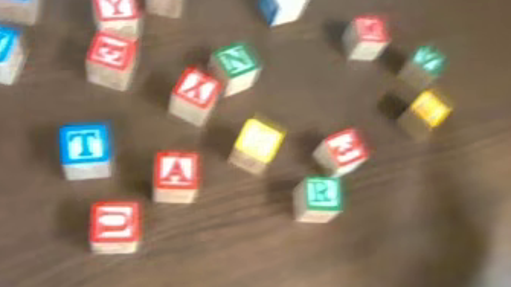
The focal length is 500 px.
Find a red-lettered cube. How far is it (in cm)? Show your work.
Pixel: (116, 216)
Endpoints: (115, 202), (115, 252)
Span in pixels = 252 - 202 = 50 px
True span: about 3.6 cm
Distance = focal length * true span / span in pixels = 500 * 3.6 / 50 = 36.0 cm
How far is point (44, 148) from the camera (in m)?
0.377
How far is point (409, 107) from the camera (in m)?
0.489
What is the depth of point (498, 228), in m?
0.511
